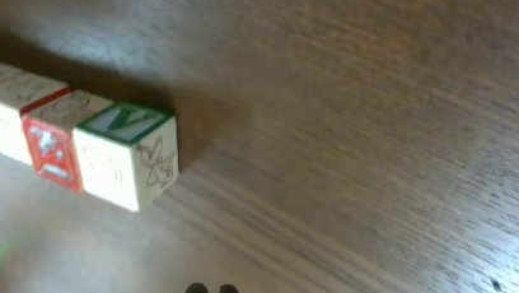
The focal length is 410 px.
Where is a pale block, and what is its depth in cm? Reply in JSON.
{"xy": [125, 139], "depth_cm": 15.0}
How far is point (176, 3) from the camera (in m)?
0.142
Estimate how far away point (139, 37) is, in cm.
15.8
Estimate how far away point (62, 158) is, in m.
0.170
